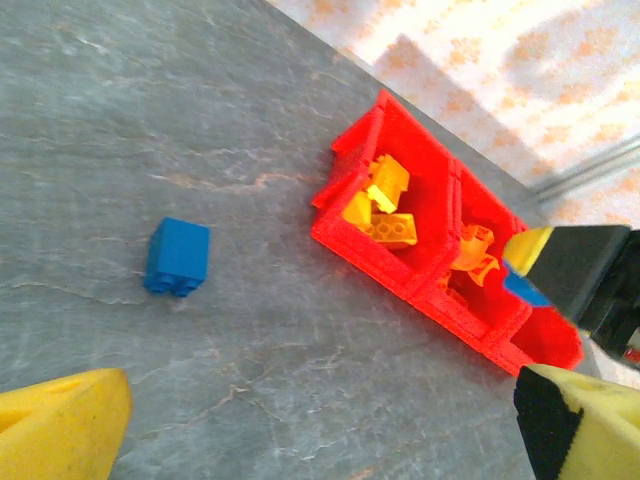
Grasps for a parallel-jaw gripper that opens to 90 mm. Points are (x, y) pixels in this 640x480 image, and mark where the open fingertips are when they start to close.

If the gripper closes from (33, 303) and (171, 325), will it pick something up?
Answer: No

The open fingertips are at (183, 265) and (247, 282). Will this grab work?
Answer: No

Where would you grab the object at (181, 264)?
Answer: [[131, 255], [208, 272]]

